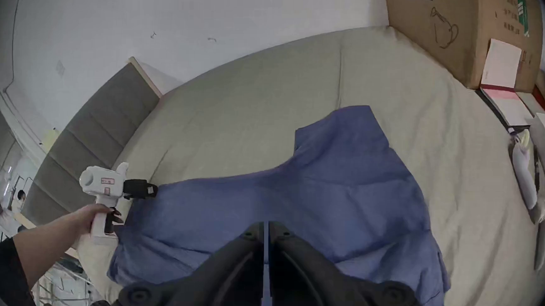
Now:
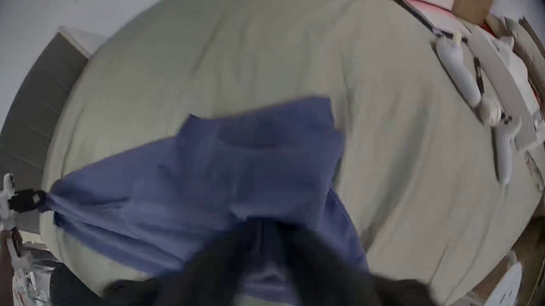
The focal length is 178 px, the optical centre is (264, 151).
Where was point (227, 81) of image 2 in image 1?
[365, 204]
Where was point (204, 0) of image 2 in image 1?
[303, 75]
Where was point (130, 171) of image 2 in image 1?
hidden
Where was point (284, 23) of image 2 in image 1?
[405, 134]
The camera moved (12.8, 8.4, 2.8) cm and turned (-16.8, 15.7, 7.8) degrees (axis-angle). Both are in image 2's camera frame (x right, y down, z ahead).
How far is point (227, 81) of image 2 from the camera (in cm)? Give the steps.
In image 1: (365, 204)
Lens distortion: too large to triangulate
Depth by eye ≈ 22.6 cm
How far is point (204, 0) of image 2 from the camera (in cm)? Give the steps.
In image 1: (303, 75)
Lens distortion: too large to triangulate
Depth by eye ≈ 38.9 cm
